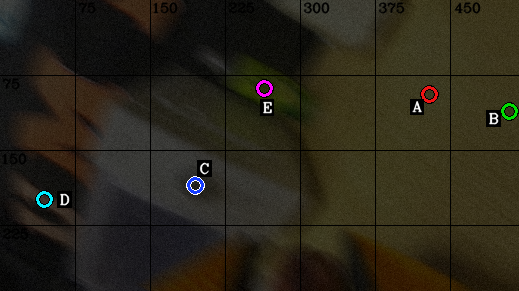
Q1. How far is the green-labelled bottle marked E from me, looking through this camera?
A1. 46.5 cm.

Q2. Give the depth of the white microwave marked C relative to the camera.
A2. 31.0 cm.

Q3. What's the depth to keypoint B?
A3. 14.0 cm.

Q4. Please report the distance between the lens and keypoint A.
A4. 22.9 cm.

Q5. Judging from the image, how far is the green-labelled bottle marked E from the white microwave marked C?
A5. 22.3 cm.

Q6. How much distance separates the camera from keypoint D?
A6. 85.9 cm.

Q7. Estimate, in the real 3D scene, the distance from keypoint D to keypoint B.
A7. 113.9 cm.

